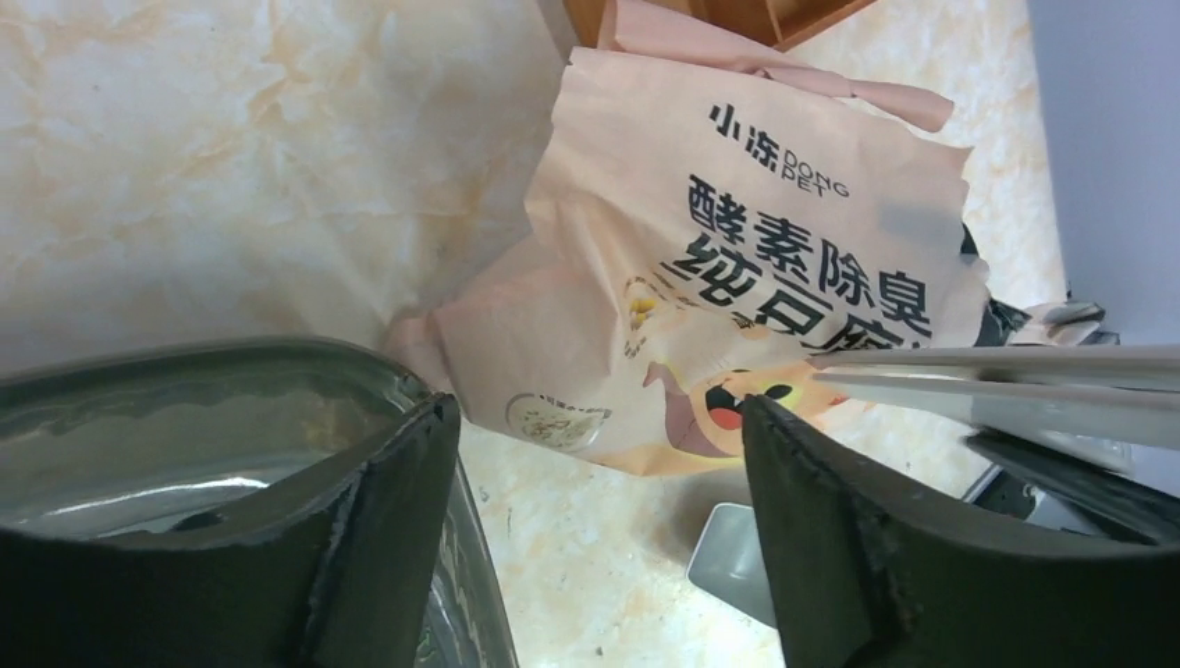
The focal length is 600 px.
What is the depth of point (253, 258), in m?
0.263
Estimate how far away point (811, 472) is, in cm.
10.1
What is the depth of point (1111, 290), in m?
0.663
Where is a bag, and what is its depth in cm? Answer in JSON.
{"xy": [743, 244], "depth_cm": 19.4}
